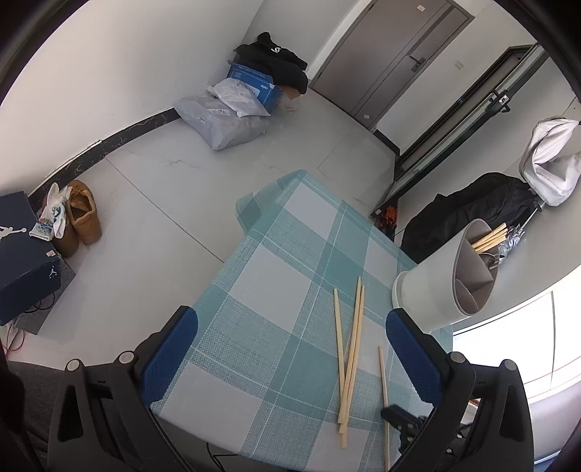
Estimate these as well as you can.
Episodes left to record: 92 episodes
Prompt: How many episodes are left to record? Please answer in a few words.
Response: 92 episodes

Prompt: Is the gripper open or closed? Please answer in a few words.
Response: The gripper is open.

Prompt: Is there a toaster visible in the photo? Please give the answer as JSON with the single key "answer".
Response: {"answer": "no"}

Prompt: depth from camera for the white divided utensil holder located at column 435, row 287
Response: Its depth is about 9.5 inches.

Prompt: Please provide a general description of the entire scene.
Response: A wide-angle view shows a table covered with a checked cloth, on which several thin wooden sticks lie near a white holder containing more of them. The dark jaws of a gripper, fitted with blue pads, are visible at the lower edge. Beyond the table are a pale tiled floor, a door, some footwear and a group of bags.

